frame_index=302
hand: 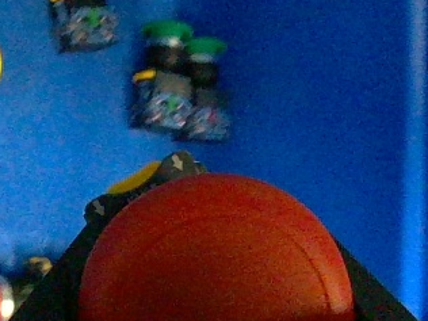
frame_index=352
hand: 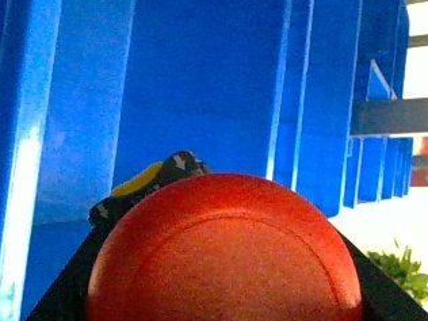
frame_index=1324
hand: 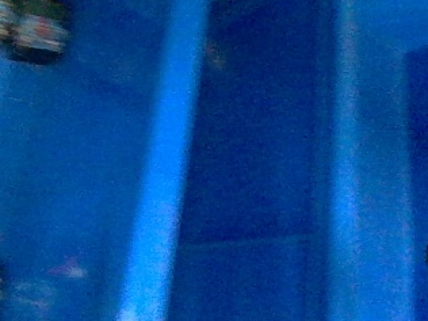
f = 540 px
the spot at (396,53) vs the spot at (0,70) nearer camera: the spot at (0,70)
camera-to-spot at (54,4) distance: 35.2 cm
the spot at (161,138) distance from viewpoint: 22.9 cm
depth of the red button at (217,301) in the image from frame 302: 7.2 cm
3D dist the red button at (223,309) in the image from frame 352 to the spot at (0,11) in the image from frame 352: 16.8 cm
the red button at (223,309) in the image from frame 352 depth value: 7.1 cm
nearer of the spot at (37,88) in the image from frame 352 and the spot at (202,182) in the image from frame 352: the spot at (202,182) in the image from frame 352
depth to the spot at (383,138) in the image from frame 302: 30.9 cm
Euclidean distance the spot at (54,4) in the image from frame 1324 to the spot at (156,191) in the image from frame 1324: 19.4 cm
